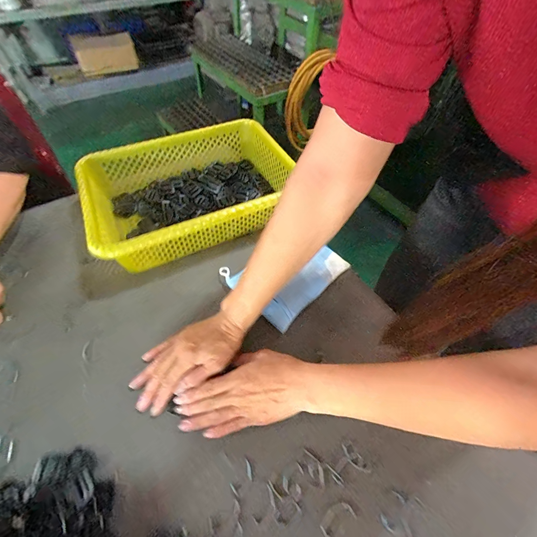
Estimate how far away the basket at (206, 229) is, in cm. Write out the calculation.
Edge pixels: (81, 213), (293, 165)
Physical size ~ 39.8 cm
Apparent size = sqrt((293 - 81)**2 + (213 - 165)**2) = 217 px
Focal length ~ 280 px
Depth = focal length * physical size / apparent size = 280 * 39.8 / 217 = 51.4 cm
